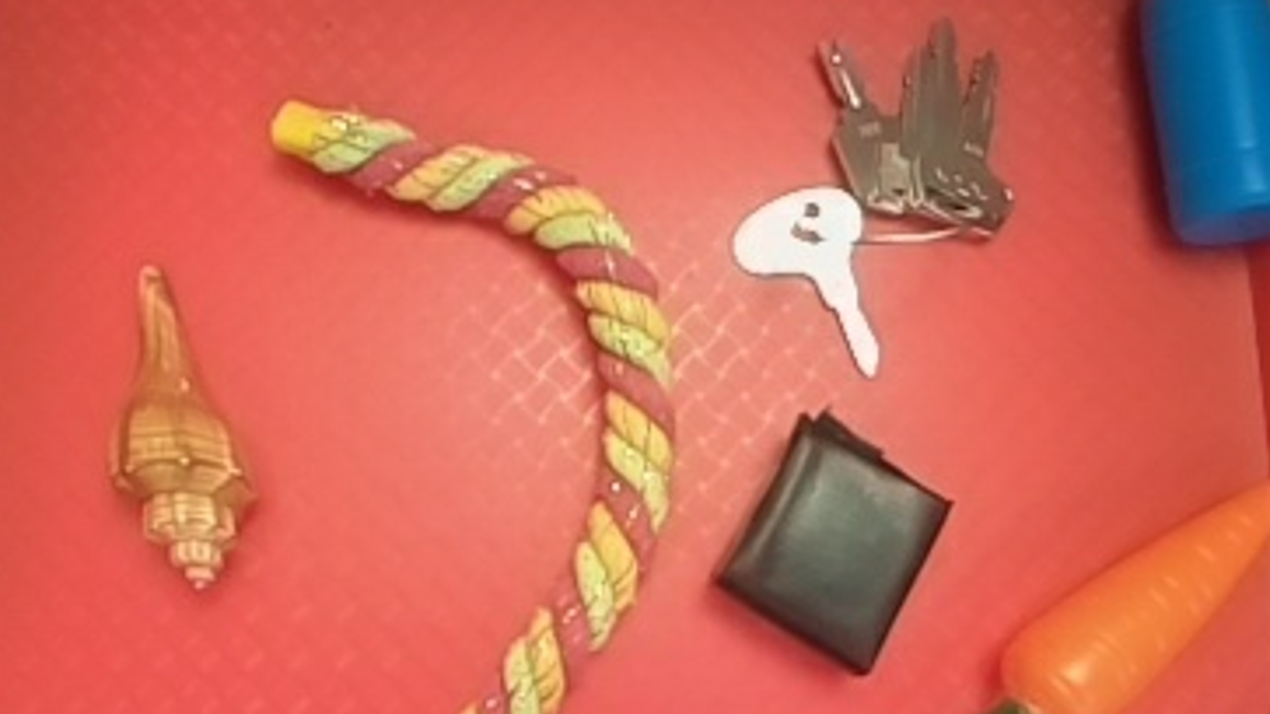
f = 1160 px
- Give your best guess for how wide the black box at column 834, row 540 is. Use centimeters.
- 4.1 cm, roughly.
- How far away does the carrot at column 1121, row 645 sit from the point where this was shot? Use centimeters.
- The depth is 26.9 cm.
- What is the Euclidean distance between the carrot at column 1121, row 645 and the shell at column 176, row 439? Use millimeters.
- I'd say 228 mm.
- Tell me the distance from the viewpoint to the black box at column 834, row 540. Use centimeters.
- Depth: 27.3 cm.
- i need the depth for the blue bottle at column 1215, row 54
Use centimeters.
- That's 29.5 cm.
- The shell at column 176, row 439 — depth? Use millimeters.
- I'd say 270 mm.
